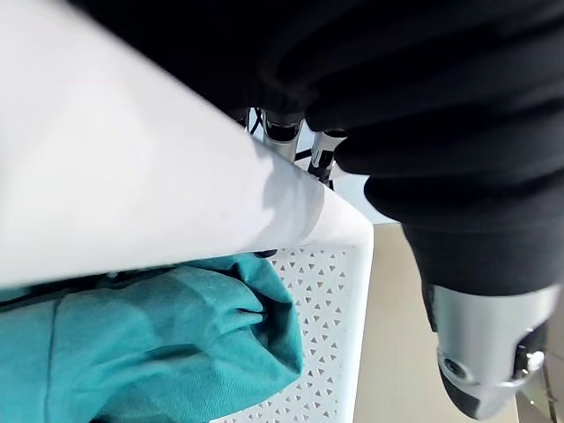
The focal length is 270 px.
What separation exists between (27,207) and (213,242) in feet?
0.128

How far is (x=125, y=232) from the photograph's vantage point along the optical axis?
0.051 meters

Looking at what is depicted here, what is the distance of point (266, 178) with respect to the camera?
2.96 inches

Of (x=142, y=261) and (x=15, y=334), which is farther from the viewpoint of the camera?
(x=15, y=334)

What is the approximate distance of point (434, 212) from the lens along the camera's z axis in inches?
2.37

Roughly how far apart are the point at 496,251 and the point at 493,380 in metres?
0.056

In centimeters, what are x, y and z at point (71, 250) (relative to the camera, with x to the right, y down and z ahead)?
(-3.8, 0.5, 4.6)

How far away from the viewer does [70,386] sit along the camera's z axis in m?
0.098

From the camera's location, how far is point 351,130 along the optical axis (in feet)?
0.219

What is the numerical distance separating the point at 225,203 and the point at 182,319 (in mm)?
75

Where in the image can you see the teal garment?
[149,344]

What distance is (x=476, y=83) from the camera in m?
0.044

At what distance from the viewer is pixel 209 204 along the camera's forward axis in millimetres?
64

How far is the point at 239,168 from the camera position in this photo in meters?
0.067

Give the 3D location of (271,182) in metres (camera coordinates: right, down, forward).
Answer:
(-0.005, -0.011, 0.078)

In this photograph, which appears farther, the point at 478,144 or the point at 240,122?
the point at 240,122

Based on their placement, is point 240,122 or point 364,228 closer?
point 240,122
